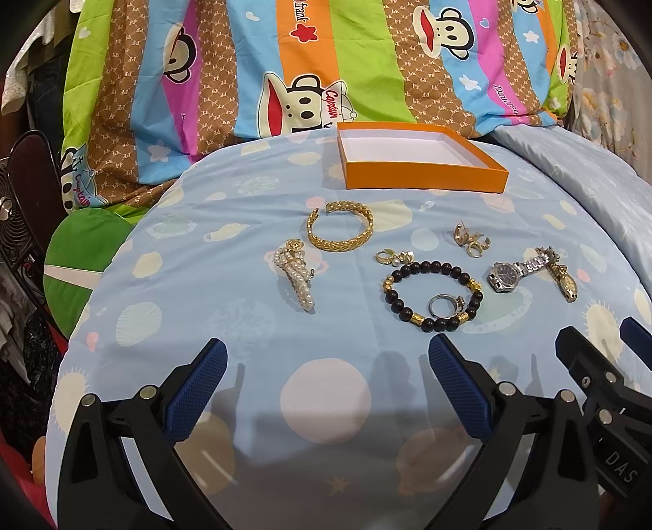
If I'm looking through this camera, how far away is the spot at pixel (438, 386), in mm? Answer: about 115 millimetres
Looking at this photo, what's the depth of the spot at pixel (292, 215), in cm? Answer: about 23.7 centimetres
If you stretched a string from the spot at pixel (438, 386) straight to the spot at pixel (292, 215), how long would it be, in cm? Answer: about 19.1 centimetres
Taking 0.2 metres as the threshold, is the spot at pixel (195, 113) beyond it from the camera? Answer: yes
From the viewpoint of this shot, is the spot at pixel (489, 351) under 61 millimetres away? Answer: no
